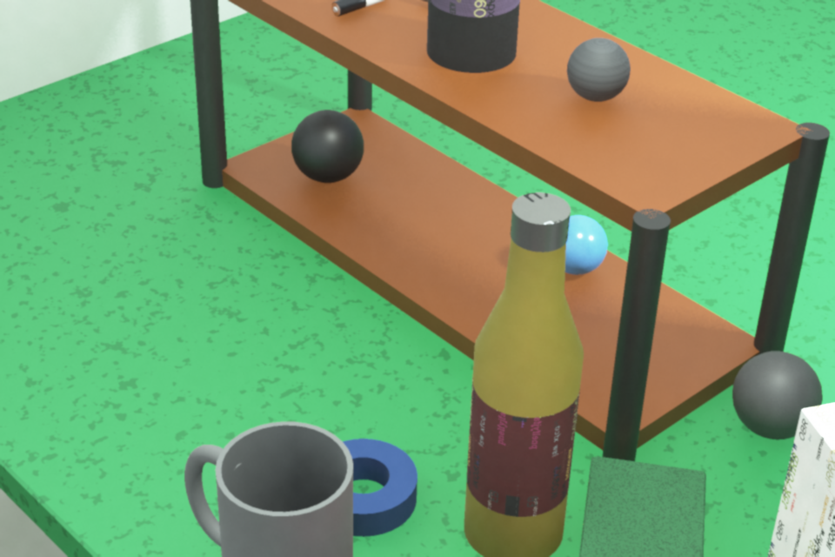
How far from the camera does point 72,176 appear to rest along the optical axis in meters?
1.224

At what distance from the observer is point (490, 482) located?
0.863 m

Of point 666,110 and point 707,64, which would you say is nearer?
point 666,110

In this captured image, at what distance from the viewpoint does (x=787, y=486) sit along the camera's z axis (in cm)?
75.9

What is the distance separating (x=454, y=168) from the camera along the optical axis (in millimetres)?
1218

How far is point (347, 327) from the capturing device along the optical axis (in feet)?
3.521

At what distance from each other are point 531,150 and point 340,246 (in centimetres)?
25.0

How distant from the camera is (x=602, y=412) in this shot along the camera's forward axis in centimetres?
98.3

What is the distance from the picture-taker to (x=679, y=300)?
1.083 meters

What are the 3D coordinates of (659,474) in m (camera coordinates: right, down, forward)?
(0.145, 0.118, 0.915)

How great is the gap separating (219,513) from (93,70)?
66.9cm

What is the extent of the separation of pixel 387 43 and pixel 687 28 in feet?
1.729

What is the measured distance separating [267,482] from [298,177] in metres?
0.401

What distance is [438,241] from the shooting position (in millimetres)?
1135

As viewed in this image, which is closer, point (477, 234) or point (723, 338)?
point (723, 338)

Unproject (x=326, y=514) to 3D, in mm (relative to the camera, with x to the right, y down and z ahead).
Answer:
(-47, 121, 784)

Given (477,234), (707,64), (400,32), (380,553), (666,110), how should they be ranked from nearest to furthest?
1. (380,553)
2. (666,110)
3. (400,32)
4. (477,234)
5. (707,64)
